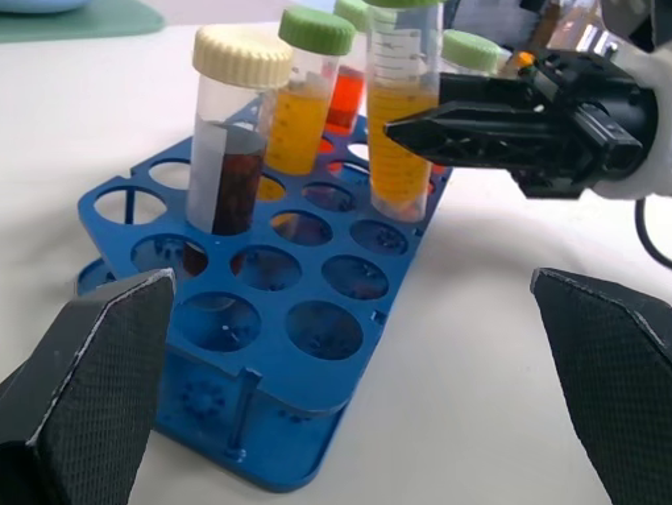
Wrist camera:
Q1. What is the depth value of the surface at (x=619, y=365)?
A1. Approximately 7.9 cm.

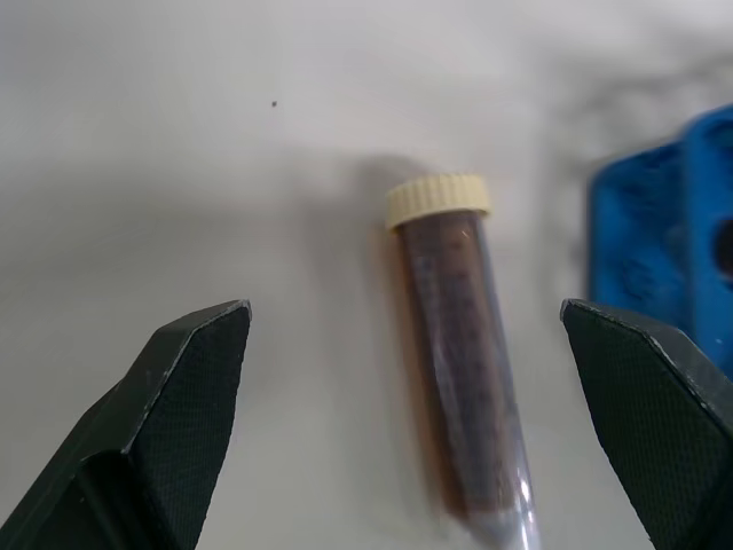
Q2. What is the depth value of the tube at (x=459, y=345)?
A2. Approximately 14.2 cm.

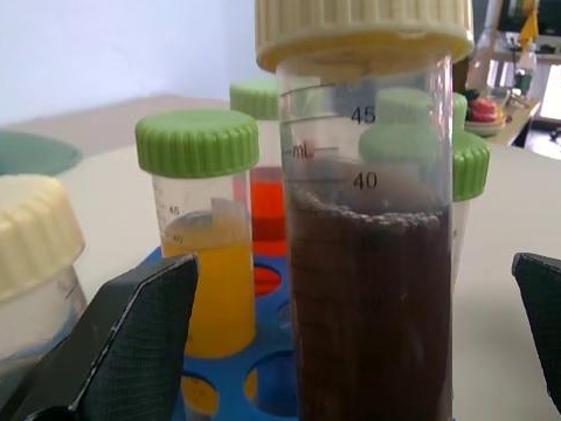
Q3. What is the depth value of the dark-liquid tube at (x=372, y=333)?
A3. Approximately 7.4 cm.

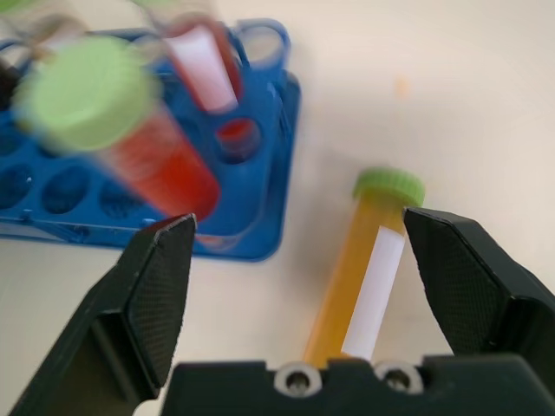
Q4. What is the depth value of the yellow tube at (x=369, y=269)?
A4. Approximately 15.5 cm.

